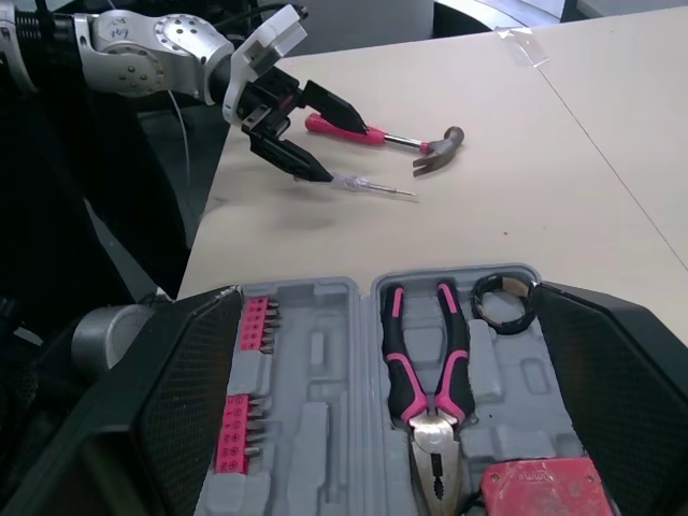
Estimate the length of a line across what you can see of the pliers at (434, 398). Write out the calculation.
Physical span ≈ 4.9 cm
Opposite edges: (388, 402), (472, 395)
Span in the image = sqrt((472 - 388)^2 + (402 - 395)^2) = 84 px
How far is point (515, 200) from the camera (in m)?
0.379
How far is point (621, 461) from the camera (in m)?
0.069
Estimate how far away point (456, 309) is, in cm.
28.5
